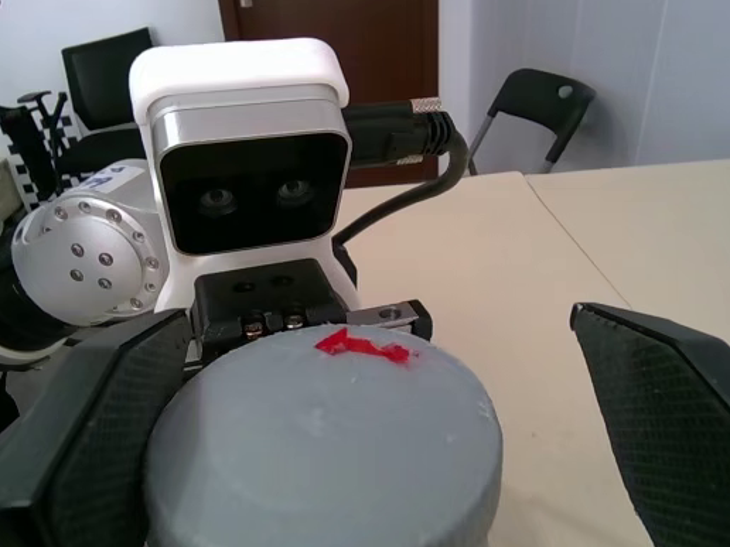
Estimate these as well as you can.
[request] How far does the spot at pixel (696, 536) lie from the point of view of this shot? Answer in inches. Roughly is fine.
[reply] roughly 3 inches
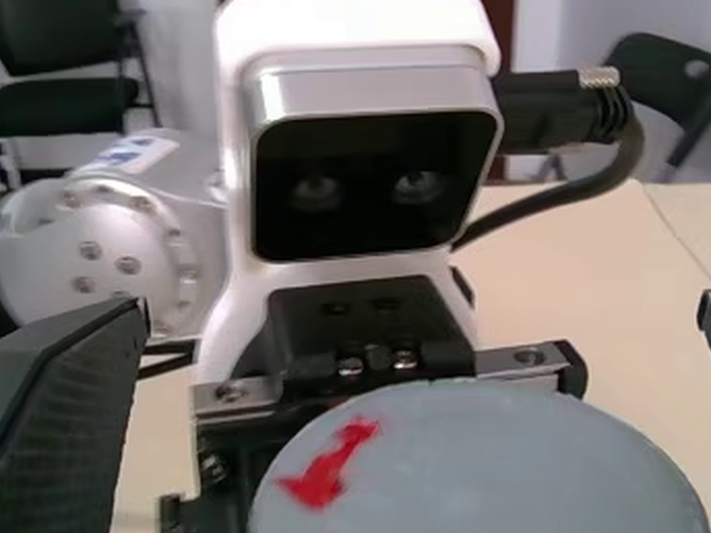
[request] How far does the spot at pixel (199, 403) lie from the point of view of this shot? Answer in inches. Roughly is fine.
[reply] roughly 6 inches
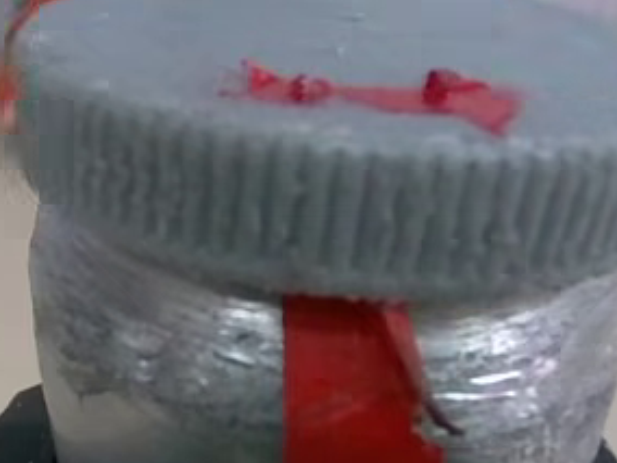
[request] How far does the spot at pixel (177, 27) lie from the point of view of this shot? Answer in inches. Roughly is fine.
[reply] roughly 3 inches
